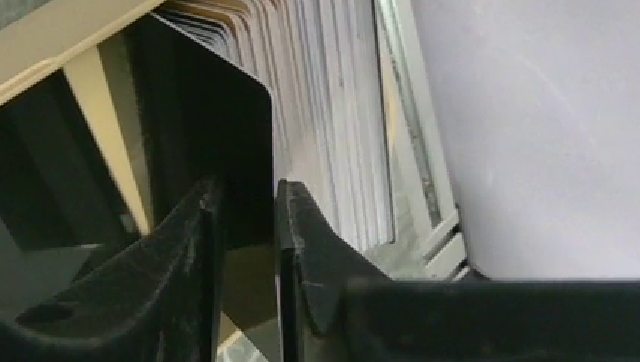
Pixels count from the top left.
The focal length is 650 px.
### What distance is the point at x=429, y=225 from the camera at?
14 inches.

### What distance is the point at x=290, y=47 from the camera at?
6 inches.

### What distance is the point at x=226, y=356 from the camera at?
10 inches.

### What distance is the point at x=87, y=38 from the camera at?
5 inches.

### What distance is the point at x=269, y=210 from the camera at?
6 inches.

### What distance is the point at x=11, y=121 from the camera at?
6 inches.

